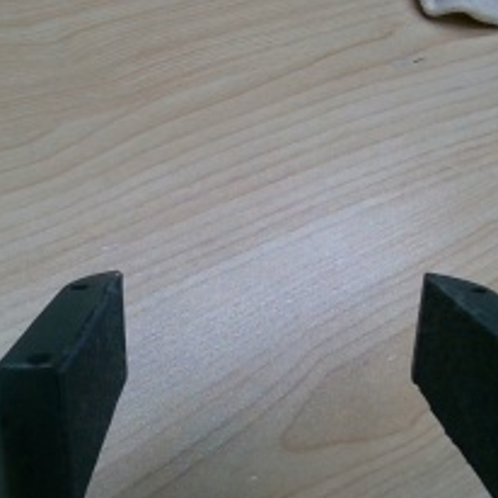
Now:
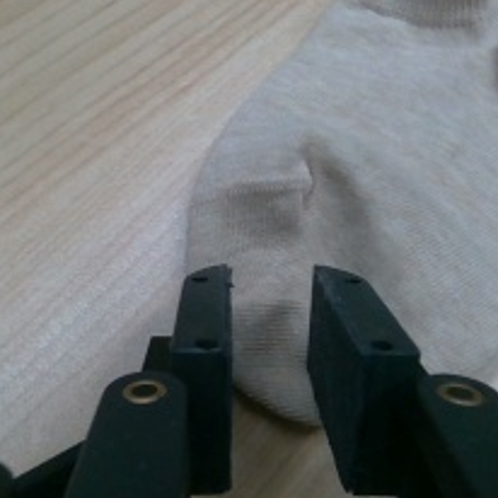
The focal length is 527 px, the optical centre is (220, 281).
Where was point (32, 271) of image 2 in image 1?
[416, 234]
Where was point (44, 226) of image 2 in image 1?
[423, 209]
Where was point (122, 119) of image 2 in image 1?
[473, 160]
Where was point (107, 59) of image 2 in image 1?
[460, 121]
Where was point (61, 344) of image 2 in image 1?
hidden
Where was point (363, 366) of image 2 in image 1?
on the gripper
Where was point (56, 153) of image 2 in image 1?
[428, 167]
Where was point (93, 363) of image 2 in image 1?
hidden
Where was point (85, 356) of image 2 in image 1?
hidden
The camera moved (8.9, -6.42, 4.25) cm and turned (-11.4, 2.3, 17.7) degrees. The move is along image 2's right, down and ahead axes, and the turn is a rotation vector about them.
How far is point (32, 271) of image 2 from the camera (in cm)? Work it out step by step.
In image 1: (416, 234)
Lens distortion: small
Without the rotation = (416, 234) rotated by (11.4, -2.3, -17.7) degrees = (361, 71)
Disparity in x = 361 − 32 = 329 px
Pixels from centre = 361 − 220 = 141 px
Depth = (focal length × move right − pixels from centre × move ahead) ÷ disparity = (527 × 8.9 − 141 × 4.25) ÷ 329 = (4690.3 − 599.25) ÷ 329 = 4091.05 ÷ 329 = 12.4 cm
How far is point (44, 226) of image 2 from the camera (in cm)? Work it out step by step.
In image 1: (423, 209)
Lens distortion: small
Without the rotation = (423, 209) rotated by (11.4, -2.3, -17.7) degrees = (361, 42)
Disparity in x = 361 − 44 = 317 px
Pixels from centre = 361 − 220 = 141 px
Depth = (focal length × move right − pixels from centre × move ahead) ÷ disparity = (527 × 8.9 − 141 × 4.25) ÷ 317 = (4690.3 − 599.25) ÷ 317 = 4091.05 ÷ 317 = 12.9 cm
